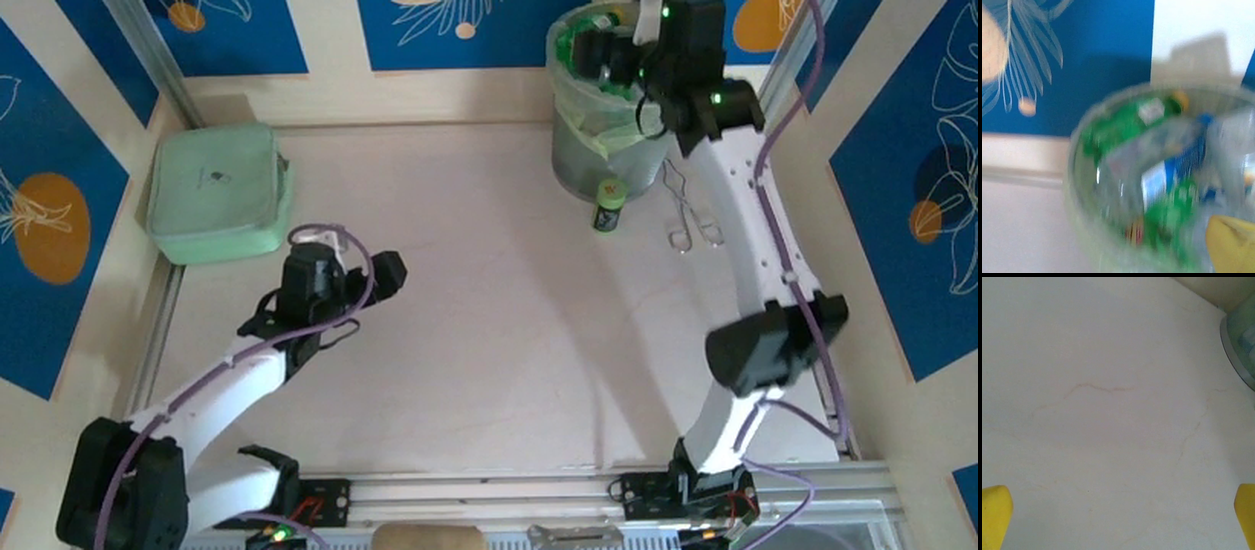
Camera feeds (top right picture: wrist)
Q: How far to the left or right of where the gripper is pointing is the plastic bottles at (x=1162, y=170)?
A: 6.5 centimetres to the right, approximately.
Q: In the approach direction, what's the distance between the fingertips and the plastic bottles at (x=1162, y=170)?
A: 11.3 centimetres.
